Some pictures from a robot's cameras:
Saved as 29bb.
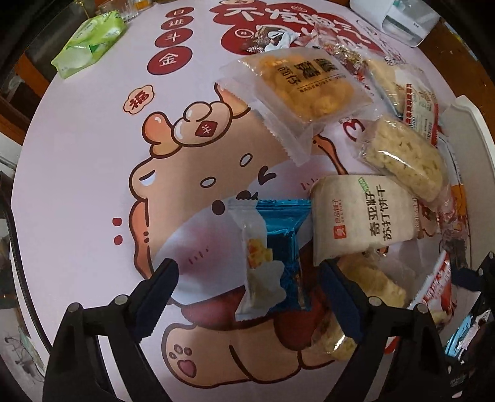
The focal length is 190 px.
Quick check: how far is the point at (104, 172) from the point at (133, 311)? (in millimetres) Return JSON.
{"result_mm": 126}

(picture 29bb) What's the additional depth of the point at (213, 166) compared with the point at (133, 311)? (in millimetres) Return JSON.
{"result_mm": 73}

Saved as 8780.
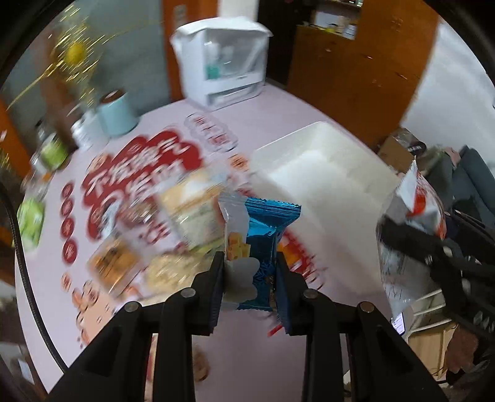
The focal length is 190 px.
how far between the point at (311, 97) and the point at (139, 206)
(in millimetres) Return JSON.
{"result_mm": 2174}

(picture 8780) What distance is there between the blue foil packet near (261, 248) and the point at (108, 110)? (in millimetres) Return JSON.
{"result_mm": 580}

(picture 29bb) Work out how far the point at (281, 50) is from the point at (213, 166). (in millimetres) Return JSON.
{"result_mm": 118}

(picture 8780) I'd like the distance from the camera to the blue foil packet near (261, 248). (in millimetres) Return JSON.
{"result_mm": 105}

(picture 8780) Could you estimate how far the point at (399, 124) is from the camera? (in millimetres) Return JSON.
{"result_mm": 1170}

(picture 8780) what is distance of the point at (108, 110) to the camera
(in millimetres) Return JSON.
{"result_mm": 386}

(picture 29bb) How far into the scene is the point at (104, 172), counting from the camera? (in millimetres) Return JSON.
{"result_mm": 131}

